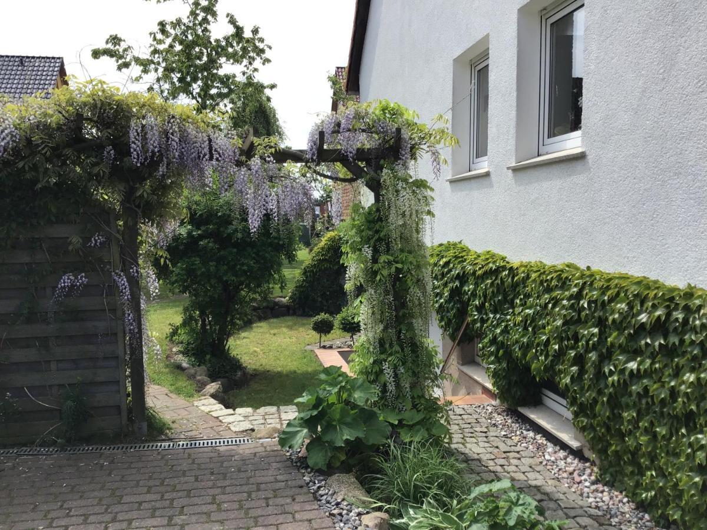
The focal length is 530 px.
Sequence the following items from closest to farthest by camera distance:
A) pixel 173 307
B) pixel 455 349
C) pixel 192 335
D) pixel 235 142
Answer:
pixel 235 142 < pixel 455 349 < pixel 192 335 < pixel 173 307

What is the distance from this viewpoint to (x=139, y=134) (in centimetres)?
443

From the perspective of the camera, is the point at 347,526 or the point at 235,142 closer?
the point at 347,526

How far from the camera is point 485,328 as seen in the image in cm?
553

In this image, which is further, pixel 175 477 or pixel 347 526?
pixel 175 477

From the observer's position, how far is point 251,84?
73.6 feet

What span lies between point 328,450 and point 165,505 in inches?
46.4

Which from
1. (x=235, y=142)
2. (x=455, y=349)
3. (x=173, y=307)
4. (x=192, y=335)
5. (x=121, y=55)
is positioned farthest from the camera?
(x=121, y=55)

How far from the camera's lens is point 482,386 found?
640 centimetres

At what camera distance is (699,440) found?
296 cm

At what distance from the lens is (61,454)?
4477 millimetres

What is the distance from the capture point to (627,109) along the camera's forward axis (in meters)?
3.85

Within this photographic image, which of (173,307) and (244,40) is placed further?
(244,40)

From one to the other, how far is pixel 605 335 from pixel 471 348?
3.50m

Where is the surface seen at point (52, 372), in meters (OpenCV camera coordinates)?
(-2.70, 0.96, 4.77)

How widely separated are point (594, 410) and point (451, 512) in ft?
4.69

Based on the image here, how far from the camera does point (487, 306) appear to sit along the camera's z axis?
17.9 feet

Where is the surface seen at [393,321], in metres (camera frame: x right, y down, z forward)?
(0.35, 0.48, 4.57)

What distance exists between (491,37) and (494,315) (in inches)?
121

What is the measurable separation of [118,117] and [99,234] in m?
1.05

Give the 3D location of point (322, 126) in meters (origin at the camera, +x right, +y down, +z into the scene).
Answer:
(-0.27, -1.19, 4.57)

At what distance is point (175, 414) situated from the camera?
18.8 ft

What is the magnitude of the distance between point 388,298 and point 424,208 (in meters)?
0.85
